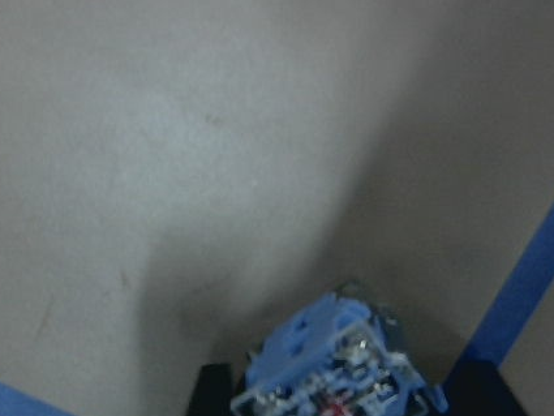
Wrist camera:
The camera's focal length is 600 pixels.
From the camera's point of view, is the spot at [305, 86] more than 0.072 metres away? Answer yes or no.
yes
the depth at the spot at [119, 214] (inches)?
That's 6.0 inches.
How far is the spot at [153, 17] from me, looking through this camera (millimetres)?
Close to 139 millimetres.
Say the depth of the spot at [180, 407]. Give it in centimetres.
16.6 centimetres, roughly.
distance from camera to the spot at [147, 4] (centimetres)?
I'd estimate 13.8 centimetres.
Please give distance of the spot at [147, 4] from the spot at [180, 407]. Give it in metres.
My estimate is 0.105 metres.
